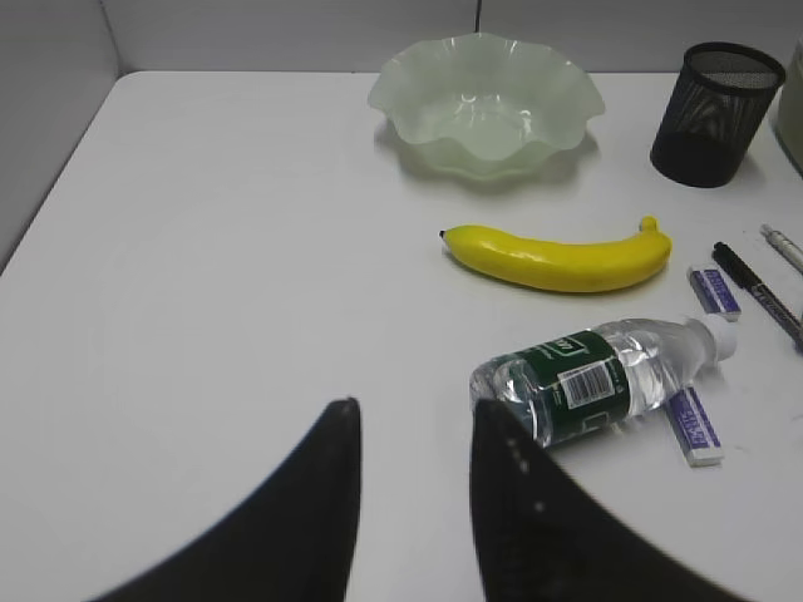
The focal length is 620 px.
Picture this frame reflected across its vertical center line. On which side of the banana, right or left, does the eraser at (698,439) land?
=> left
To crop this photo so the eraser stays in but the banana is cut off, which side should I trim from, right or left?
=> left
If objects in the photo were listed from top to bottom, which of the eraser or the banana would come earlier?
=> the banana
